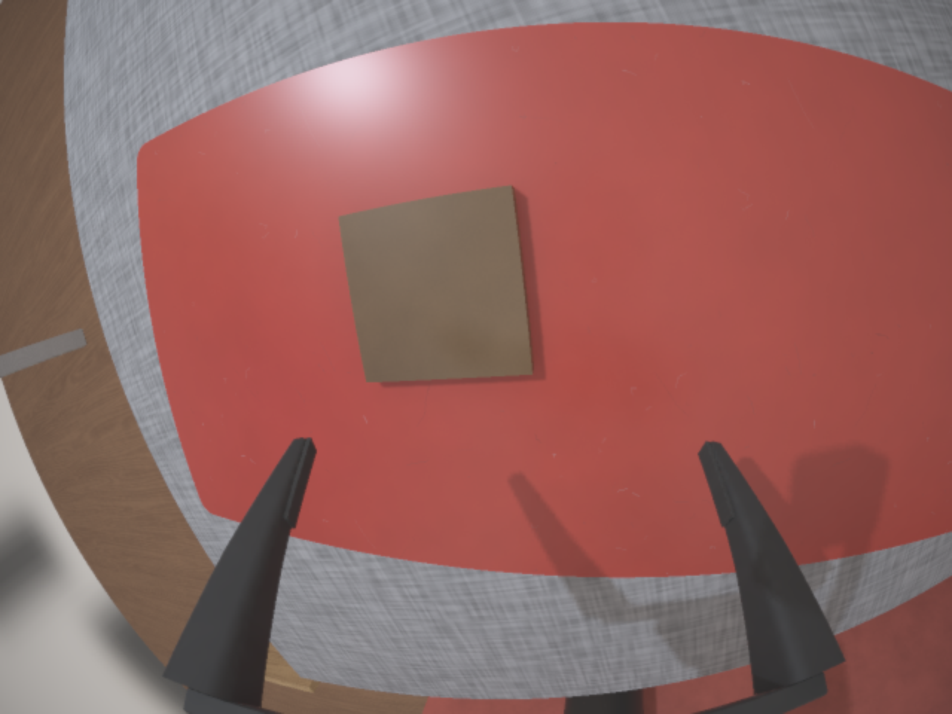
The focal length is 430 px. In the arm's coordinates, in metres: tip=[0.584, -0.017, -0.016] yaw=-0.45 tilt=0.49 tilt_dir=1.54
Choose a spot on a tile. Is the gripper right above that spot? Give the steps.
Tile: at (439, 287)
Going straight down, the gripper lands at: (536, 375)
Offset right in the image: about -0.038 m
Offset up in the image: about 0.034 m
Image right, in the arm's axes = (cos(yaw), sin(yaw)) = (cos(-0.45), sin(-0.45)) = (0.900, -0.435)
Image up, in the arm's axes = (-sin(yaw), cos(yaw)) = (0.435, 0.900)
Move = offset right * image right + offset up * image up = -0.038 * (0.900, -0.435) + 0.034 * (0.435, 0.900) = (-0.019, 0.047) m
Target = tip + move = (0.584, -0.017) + (-0.019, 0.047) = (0.565, 0.030) m
Distance to move = sqrt((-0.019)^2 + 0.047^2) = 0.051 m
Lined up (within 0.02 m)? 0.051 >= 0.02, so no
